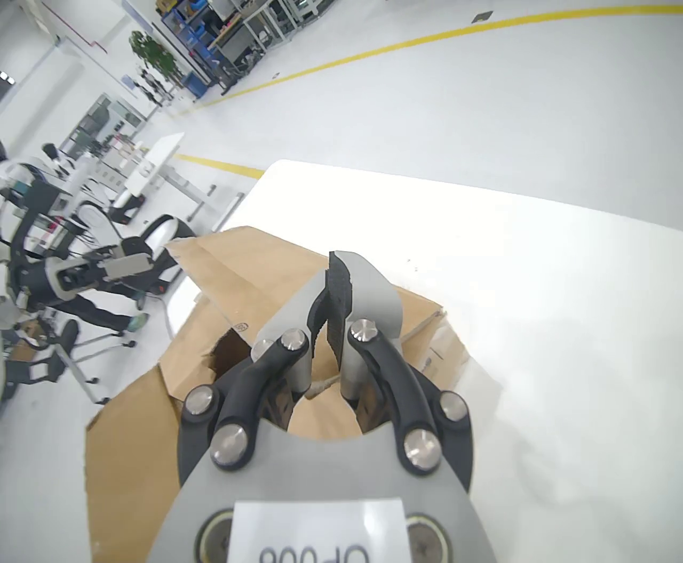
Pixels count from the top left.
**Need the closer of the spot at pixel (x=432, y=143) and the spot at pixel (x=153, y=211) to the camera.**
spot at pixel (x=432, y=143)

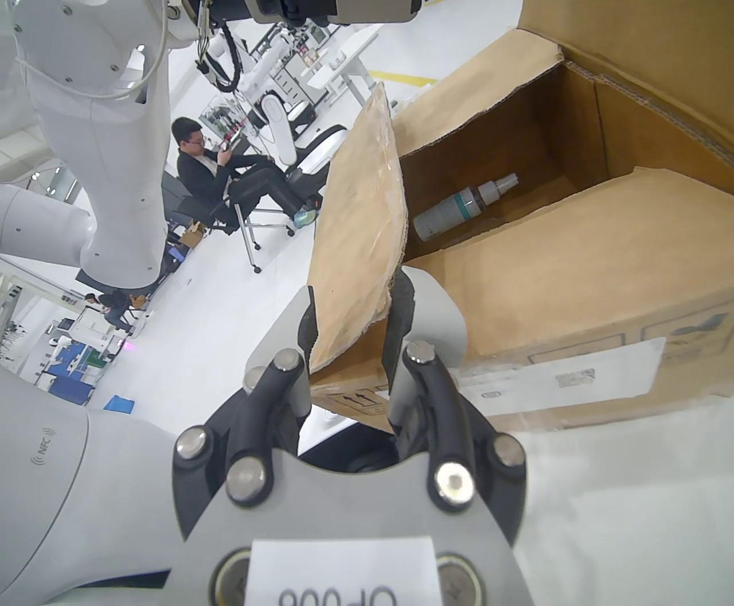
**Need the closer of the spot at pixel (x=122, y=267) and the spot at pixel (x=222, y=321) to the camera.**
spot at pixel (x=122, y=267)

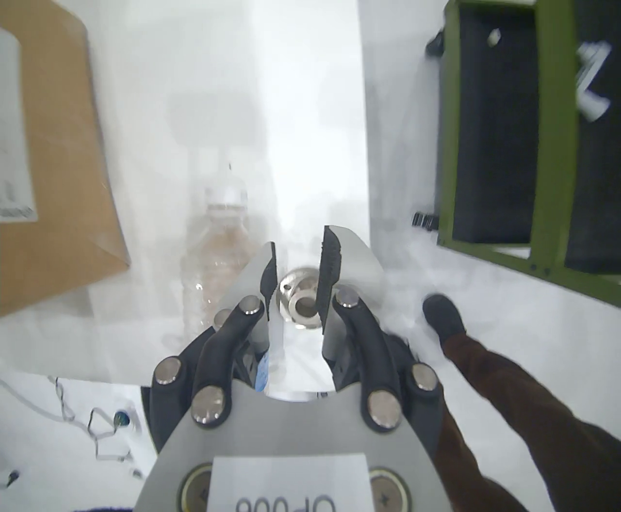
**Need the closer of the spot at pixel (x=282, y=376) and the spot at pixel (x=437, y=118) to the camera.**
spot at pixel (x=282, y=376)

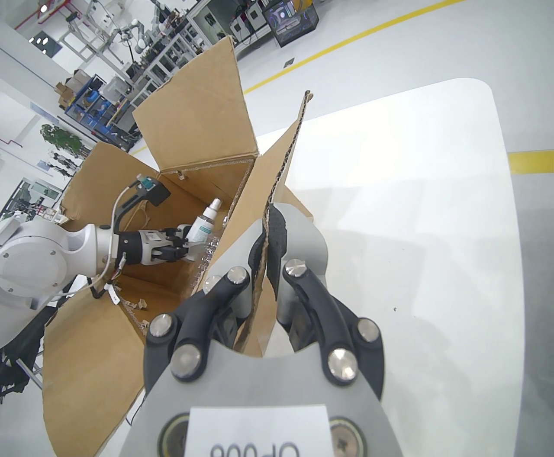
**Need the closer of the spot at pixel (x=440, y=62) and the spot at pixel (x=103, y=180) to the camera.**
spot at pixel (x=103, y=180)

